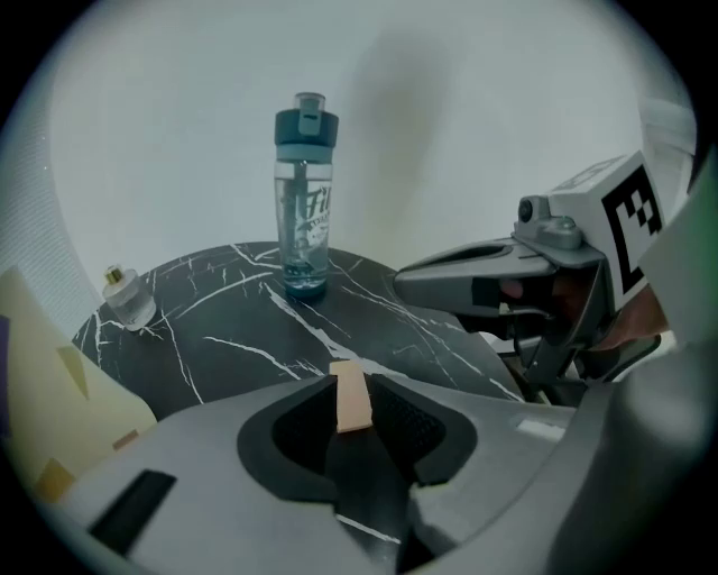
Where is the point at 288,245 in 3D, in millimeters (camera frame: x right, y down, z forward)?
(-88, -55, 200)

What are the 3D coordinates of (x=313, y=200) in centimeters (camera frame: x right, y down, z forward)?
(-5.0, -9.7, 17.1)

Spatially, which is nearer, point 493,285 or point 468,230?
point 493,285

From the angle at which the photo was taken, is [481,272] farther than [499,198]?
No

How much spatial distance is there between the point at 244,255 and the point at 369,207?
33.1 centimetres

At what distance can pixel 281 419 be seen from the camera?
5.5 cm

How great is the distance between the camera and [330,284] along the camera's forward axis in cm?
29.5

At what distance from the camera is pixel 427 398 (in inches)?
2.71

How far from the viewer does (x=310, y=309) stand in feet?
0.797

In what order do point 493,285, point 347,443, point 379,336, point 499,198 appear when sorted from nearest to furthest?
point 493,285
point 347,443
point 379,336
point 499,198

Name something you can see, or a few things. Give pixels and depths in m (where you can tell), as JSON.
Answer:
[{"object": "cream paper container", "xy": [43, 408]}, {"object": "thin tan wooden block", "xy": [352, 396], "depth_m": 0.132}, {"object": "clear water bottle", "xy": [304, 202]}, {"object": "small glass jar", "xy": [127, 295]}]

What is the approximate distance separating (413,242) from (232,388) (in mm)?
496

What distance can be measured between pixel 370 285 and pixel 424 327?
120 millimetres

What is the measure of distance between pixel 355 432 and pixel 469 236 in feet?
1.813

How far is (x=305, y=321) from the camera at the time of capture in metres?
0.224

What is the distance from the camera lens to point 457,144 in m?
0.324

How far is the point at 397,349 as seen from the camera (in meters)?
0.210

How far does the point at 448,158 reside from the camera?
34.7 cm
